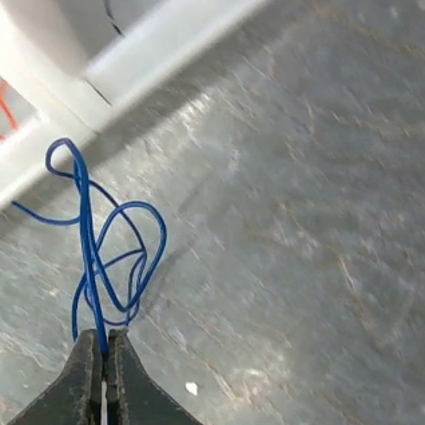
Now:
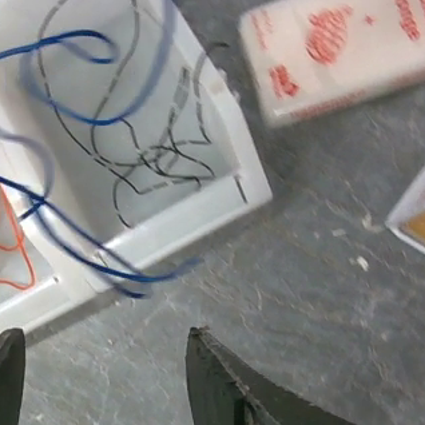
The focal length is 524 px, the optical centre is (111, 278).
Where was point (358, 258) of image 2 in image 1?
out of view
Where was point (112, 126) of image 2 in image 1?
out of view
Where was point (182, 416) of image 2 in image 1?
[216, 279]
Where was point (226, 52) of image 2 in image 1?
out of view
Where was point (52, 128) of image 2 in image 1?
out of view
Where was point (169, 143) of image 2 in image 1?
out of view
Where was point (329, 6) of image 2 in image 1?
out of view
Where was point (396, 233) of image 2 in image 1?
out of view
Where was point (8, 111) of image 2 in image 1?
out of view
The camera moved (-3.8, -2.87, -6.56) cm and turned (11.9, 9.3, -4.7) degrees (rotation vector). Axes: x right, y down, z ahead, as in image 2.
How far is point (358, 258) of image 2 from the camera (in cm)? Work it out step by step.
Match in image 1: out of view, so can't triangulate
Depth ≈ 31.8 cm
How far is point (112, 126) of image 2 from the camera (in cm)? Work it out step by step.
Match in image 1: out of view, so can't triangulate
Depth ≈ 35.7 cm
